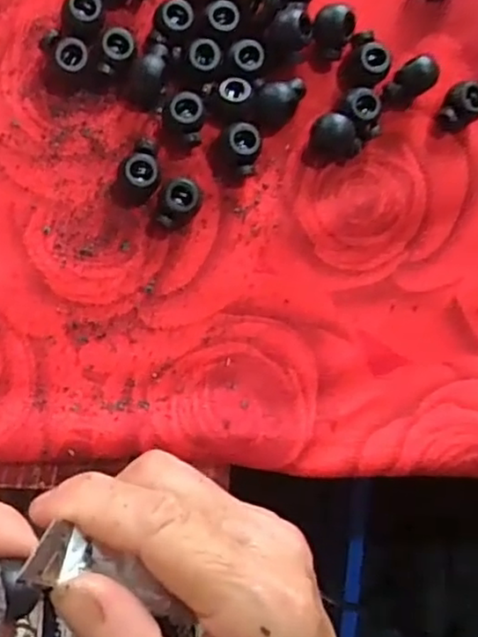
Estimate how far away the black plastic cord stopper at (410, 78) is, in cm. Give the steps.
Edges: (383, 105), (436, 61)
Actual size ~ 2.6 cm
Apparent size = sqrt((436 - 383)**2 + (105 - 61)**2) = 69 px
Focal length ~ 660 px
Distance from the camera = focal length * actual size / apparent size = 660 * 2.6 / 69 = 24.9 cm
